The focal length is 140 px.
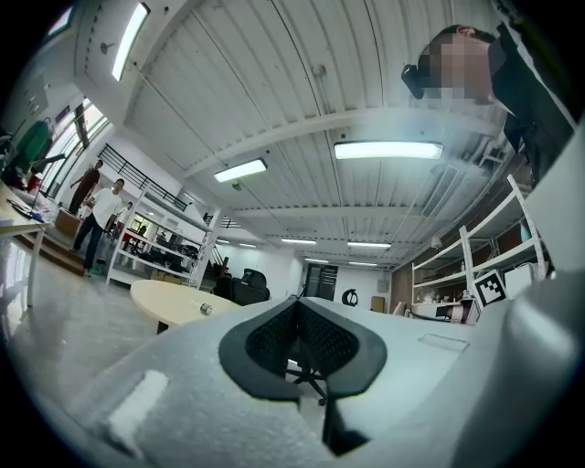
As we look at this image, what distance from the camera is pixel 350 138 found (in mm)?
1493

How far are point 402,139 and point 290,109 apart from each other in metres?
1.409

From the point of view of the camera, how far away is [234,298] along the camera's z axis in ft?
4.353

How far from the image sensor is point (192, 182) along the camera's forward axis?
9.625 ft

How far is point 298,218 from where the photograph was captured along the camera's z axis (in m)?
3.787

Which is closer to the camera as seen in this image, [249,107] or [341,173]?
[249,107]

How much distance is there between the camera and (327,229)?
4053 millimetres

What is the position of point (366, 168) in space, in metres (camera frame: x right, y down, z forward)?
(1.095, -0.919, 1.845)

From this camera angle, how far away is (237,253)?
20.857 ft

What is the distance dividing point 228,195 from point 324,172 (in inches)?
102.60

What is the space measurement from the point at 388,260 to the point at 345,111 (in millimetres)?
6147

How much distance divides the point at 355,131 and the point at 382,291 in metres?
7.145

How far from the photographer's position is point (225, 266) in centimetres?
556.5

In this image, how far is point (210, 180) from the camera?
2.959 meters

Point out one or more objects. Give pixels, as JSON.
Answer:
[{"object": "tabletop", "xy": [164, 301]}]

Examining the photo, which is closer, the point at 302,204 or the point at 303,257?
the point at 302,204

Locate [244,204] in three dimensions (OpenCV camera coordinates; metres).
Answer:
(-1.406, -0.713, 3.736)

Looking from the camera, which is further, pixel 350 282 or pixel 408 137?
pixel 350 282
